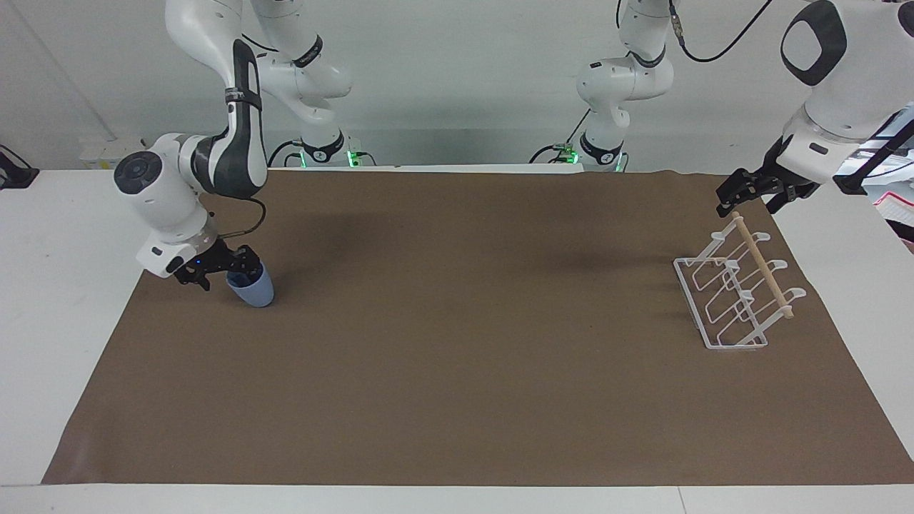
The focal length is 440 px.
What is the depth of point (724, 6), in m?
1.496
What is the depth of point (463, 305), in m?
0.994
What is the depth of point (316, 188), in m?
1.198
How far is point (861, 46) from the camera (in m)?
0.502
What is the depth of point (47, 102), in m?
1.683
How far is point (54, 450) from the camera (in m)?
0.804
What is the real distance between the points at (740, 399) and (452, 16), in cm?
139.8
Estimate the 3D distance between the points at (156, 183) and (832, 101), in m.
0.906
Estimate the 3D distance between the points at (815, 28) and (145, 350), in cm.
125.4
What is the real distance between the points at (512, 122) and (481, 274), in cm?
104.1
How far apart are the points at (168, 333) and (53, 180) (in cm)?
65.0
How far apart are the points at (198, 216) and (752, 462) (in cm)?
107.4
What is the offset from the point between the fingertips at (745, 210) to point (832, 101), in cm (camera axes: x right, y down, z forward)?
-3.3, -11.3, -21.6
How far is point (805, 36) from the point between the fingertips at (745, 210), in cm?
29.0
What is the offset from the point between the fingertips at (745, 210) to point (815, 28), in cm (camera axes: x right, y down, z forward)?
-5.5, -20.4, -21.5
